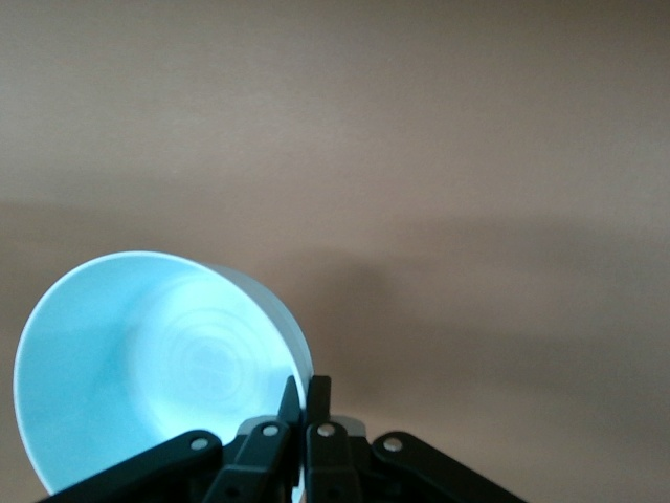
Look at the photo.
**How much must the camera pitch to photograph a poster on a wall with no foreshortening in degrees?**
77

